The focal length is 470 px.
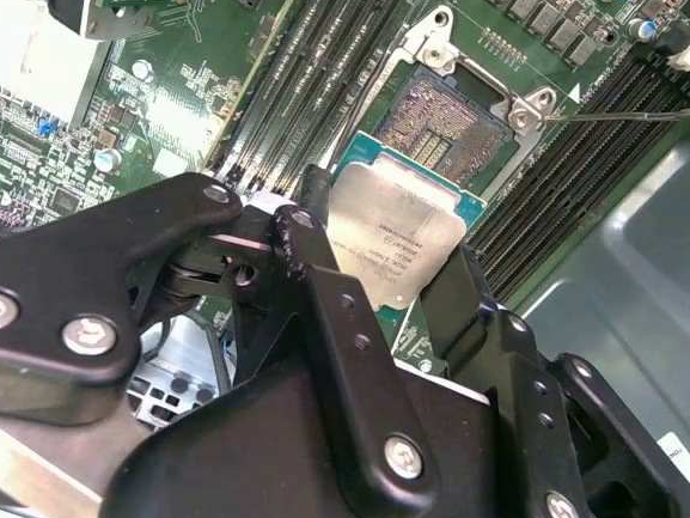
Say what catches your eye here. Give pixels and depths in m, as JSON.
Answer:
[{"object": "retaining lever", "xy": [618, 115], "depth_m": 0.198}, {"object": "open socket", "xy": [441, 122], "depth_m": 0.203}]

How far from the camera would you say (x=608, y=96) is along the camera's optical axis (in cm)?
19.5

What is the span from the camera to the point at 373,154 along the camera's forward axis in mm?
132

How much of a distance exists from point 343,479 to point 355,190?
0.088 m

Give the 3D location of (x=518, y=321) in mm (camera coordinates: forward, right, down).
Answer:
(121, 45, 16)

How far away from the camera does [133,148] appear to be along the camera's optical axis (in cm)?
21.5

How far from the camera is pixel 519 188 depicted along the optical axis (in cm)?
21.7

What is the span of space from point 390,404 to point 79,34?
13.2 cm

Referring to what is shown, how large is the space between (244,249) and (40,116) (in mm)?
166

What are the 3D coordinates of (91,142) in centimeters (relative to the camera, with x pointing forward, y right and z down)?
(21.4, -11.5, -5.3)

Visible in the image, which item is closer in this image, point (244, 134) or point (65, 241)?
point (65, 241)

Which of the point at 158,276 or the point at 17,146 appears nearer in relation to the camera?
the point at 158,276

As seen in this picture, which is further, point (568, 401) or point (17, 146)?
point (17, 146)

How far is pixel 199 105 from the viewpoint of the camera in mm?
205

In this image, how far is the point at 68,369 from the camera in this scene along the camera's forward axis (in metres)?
0.056

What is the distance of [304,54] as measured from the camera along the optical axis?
0.629 feet

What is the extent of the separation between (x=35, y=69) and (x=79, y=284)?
0.568ft

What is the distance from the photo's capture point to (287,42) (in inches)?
7.47
